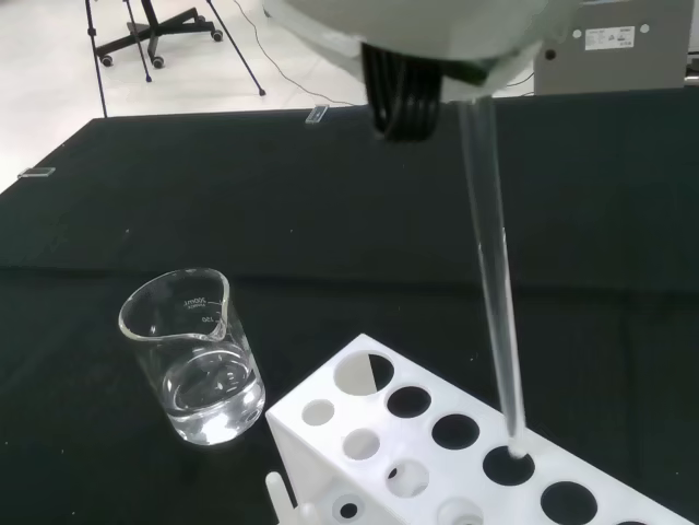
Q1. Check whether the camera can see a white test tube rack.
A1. Yes.

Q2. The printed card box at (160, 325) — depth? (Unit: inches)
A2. I can't spot any printed card box.

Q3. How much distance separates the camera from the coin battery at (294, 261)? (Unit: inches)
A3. There isn't a coin battery in this view.

